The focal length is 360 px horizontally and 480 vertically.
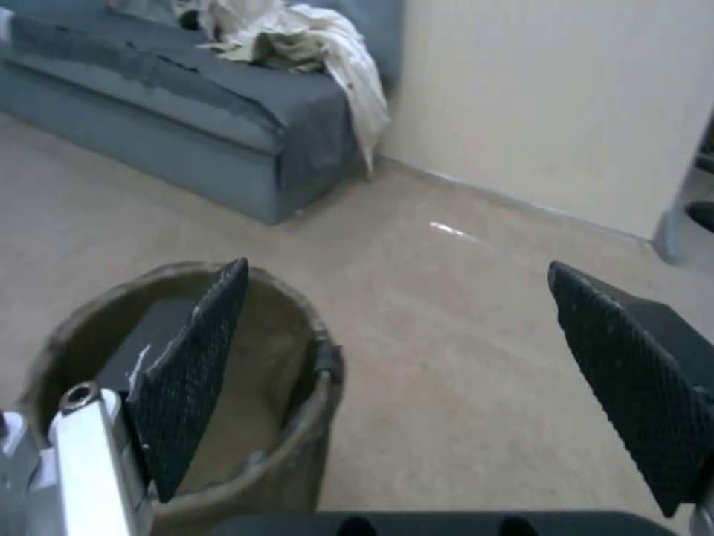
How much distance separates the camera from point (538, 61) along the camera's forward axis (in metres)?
1.29

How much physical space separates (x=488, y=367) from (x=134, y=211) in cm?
96.0

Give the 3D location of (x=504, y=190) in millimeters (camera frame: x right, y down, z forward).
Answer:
(604, -245, 1466)

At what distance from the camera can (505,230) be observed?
1244 millimetres

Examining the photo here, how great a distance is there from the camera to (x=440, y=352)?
0.75 m

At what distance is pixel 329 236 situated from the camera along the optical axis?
1055mm

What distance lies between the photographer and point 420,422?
2.006ft

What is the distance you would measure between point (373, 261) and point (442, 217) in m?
0.38

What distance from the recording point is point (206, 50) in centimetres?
120.3

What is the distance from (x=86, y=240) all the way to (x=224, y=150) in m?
0.38

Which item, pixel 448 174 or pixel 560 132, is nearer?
pixel 560 132

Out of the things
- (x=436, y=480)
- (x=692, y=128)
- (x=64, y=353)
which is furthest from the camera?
(x=692, y=128)

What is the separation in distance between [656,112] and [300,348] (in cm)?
143.5

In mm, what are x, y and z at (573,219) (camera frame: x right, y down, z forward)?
(847, -152, 1405)

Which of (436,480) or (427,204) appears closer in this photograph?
(436,480)

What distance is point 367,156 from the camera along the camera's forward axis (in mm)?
1325

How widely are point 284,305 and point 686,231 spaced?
1811 millimetres

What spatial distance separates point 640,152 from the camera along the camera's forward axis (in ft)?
4.14

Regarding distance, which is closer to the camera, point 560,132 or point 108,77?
point 108,77

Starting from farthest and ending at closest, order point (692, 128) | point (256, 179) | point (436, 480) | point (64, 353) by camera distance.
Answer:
point (692, 128)
point (256, 179)
point (436, 480)
point (64, 353)

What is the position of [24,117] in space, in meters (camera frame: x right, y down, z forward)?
(-1.221, -0.424, 1.333)

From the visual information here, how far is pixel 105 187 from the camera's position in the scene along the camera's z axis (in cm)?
107.5

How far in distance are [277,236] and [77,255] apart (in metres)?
0.46
